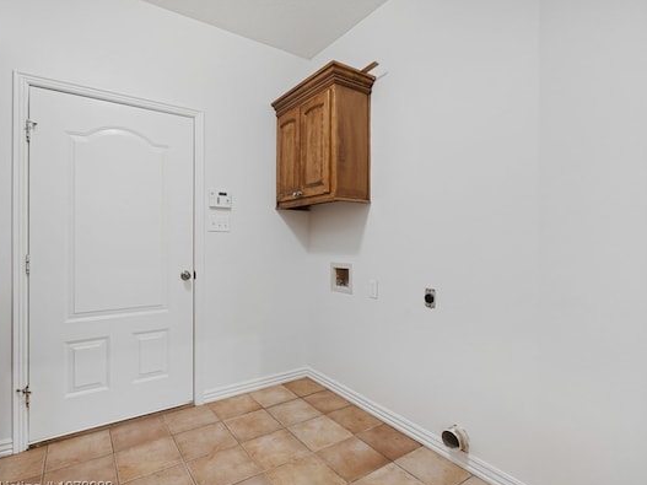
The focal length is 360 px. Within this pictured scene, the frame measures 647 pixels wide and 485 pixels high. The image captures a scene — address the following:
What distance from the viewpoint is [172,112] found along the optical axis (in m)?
2.36

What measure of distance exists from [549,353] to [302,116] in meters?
1.99

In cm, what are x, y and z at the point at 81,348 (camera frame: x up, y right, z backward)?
(-63, -144, -210)

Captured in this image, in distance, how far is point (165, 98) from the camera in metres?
2.34

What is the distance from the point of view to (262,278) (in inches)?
109

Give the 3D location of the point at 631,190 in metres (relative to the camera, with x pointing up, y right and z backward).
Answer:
(0.18, 1.05, -1.24)

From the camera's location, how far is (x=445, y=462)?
187 cm

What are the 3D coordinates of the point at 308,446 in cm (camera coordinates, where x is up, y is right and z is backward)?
(-113, -8, -199)

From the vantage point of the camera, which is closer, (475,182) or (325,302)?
(475,182)

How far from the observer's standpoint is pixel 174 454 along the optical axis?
1.89 m

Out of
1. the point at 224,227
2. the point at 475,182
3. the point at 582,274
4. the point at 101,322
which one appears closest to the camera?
the point at 582,274

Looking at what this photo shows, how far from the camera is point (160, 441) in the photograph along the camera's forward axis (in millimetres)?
2018

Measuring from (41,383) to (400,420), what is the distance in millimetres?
2085

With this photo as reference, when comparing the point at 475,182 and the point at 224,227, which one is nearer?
the point at 475,182

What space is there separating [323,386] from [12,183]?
2397mm

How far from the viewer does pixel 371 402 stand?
2387 mm

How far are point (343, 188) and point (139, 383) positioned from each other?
181cm

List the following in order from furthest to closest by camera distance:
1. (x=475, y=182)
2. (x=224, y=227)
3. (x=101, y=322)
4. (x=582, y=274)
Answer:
1. (x=224, y=227)
2. (x=101, y=322)
3. (x=475, y=182)
4. (x=582, y=274)

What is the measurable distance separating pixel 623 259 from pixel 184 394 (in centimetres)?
252

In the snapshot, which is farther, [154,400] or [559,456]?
[154,400]

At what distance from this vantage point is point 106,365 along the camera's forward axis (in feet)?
7.13

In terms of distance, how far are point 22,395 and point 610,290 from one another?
9.25 ft

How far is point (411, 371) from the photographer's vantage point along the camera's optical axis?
2.11 meters
